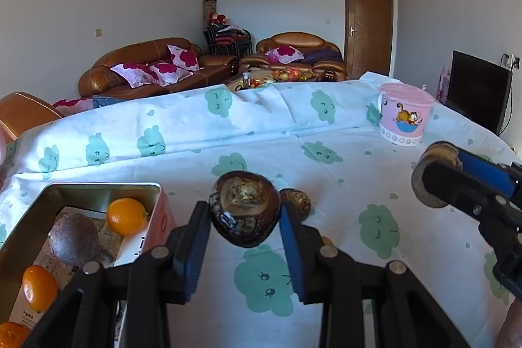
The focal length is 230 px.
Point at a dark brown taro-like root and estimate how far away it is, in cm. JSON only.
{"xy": [245, 203], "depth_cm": 10.8}
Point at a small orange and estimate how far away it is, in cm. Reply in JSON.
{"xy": [126, 214], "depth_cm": 18.4}
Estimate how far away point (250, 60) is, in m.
3.228
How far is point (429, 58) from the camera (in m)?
2.171
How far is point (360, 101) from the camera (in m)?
0.404
